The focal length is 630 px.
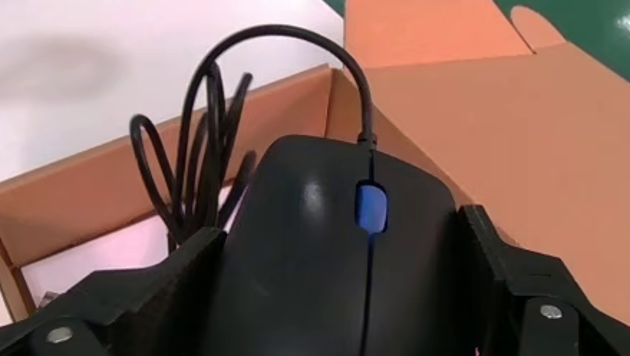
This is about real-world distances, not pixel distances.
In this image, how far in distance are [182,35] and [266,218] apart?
0.32 meters

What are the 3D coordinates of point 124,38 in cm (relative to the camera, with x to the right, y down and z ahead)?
(-12.6, -9.2, 41.7)

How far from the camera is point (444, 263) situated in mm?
140

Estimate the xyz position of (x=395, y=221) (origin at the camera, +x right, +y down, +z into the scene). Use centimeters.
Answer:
(1.8, 1.0, 13.9)

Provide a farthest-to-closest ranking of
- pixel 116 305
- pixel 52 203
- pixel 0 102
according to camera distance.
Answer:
pixel 0 102 > pixel 52 203 > pixel 116 305

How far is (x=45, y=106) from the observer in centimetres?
37.1

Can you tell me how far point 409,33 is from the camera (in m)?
0.34

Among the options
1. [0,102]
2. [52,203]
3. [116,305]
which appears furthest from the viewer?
[0,102]

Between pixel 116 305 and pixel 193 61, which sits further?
pixel 193 61

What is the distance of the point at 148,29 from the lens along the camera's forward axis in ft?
1.39

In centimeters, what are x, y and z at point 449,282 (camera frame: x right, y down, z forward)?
(3.0, 2.3, 13.8)

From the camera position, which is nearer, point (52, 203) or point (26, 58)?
point (52, 203)

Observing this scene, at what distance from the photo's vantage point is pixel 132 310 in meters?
0.11

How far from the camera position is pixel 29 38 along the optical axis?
412 millimetres

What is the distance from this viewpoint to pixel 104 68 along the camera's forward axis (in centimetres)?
39.8

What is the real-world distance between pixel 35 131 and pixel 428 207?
0.28m

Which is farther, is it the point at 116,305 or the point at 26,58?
the point at 26,58

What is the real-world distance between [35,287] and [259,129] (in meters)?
0.12

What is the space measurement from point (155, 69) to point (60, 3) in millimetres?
101

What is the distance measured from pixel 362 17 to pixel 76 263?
19.1 centimetres

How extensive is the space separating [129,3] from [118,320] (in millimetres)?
376

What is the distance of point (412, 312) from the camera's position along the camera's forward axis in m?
0.12

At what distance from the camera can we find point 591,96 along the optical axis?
1.117ft
